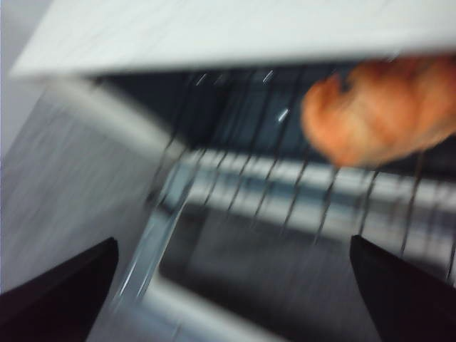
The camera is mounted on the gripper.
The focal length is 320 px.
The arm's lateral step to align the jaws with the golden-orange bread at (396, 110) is 76 millimeters to the right.
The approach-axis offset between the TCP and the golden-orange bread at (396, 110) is 47 millimeters.
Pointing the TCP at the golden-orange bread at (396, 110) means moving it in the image up.
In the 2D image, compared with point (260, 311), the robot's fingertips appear higher.
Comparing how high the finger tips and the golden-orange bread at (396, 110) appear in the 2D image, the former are lower.
